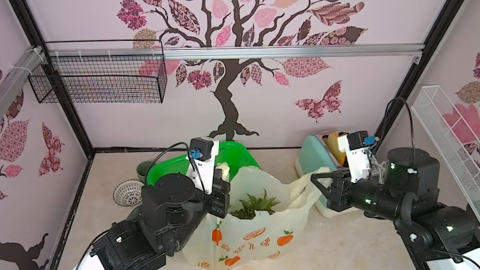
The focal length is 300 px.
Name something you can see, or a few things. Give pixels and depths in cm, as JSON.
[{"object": "small green bowl", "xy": [144, 168], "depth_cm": 107.2}]
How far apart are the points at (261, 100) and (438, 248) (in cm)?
79.9
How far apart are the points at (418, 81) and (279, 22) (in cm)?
51.8
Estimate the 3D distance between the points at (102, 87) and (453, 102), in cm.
105.2
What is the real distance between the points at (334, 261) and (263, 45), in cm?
71.8
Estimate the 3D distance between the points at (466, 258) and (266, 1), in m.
0.78
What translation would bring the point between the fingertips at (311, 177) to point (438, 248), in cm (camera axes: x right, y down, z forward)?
10.9, 10.1, -22.3
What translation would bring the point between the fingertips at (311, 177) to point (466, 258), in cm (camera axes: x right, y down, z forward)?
13.7, 11.0, -23.8
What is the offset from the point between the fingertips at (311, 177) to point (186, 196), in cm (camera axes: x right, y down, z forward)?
-24.4, 2.6, -24.3
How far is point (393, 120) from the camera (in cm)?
113.5
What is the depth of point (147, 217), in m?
0.43
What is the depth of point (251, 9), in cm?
86.1
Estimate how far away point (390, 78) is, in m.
1.05
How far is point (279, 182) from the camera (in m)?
0.76
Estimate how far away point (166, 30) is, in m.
0.91
